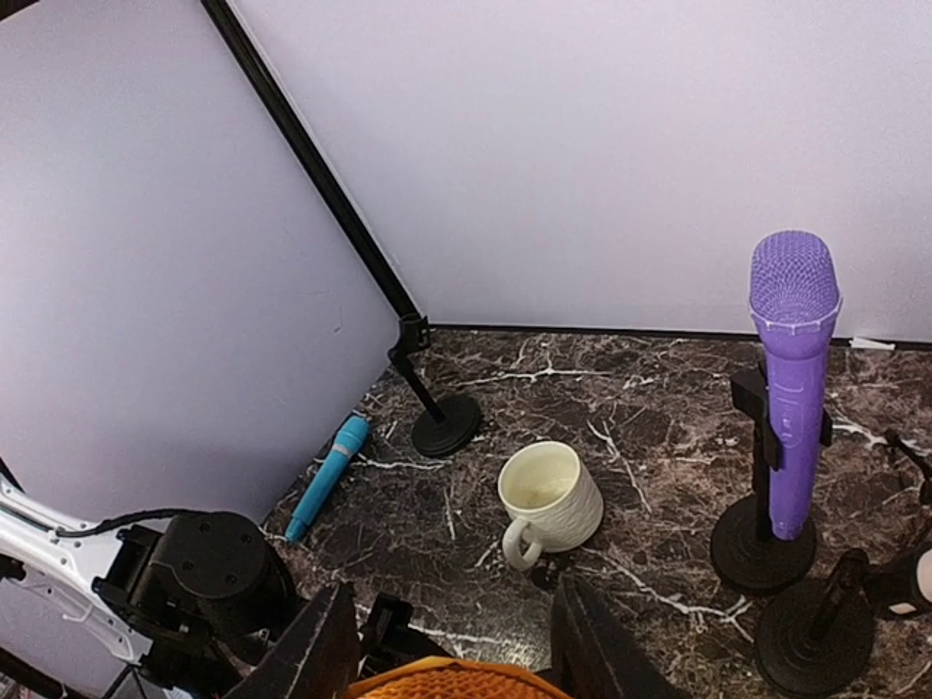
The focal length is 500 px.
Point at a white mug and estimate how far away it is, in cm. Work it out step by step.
Pixel: (545, 524)
Edges: (510, 515), (591, 478)
Size in pixels = sqrt((591 - 510)^2 + (515 - 478)^2) = 89 px
Actual size: about 9.0 cm
Depth = focal length * actual size / size in pixels = 500 * 9.0 / 89 = 50.6 cm
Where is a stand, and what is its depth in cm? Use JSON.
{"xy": [755, 564], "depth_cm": 37.4}
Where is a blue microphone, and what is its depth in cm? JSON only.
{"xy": [351, 437], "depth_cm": 79.0}
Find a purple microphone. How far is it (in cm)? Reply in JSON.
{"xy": [794, 287], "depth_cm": 18.4}
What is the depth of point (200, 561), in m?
0.23
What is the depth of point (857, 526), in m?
0.35
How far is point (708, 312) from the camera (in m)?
0.64
